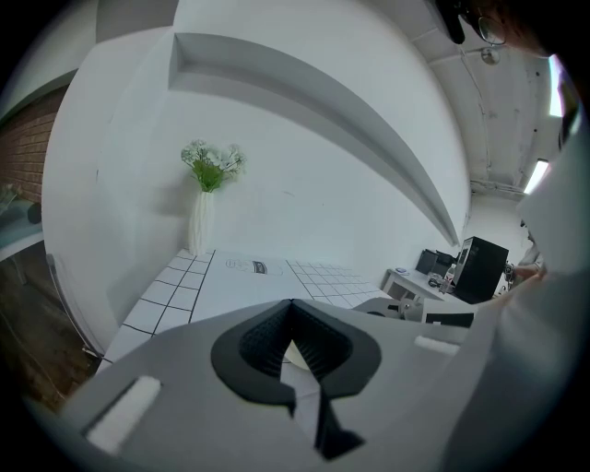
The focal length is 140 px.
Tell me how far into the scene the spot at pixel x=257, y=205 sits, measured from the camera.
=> 19.5 inches or so.
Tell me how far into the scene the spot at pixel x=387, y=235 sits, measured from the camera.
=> 32.2 inches or so.
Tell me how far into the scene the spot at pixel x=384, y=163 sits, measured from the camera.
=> 25.6 inches or so.
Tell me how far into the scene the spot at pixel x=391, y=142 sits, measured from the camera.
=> 20.8 inches or so.
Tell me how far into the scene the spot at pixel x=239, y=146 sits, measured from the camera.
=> 16.3 inches or so.
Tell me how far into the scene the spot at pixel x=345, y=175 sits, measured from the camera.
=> 23.0 inches or so.
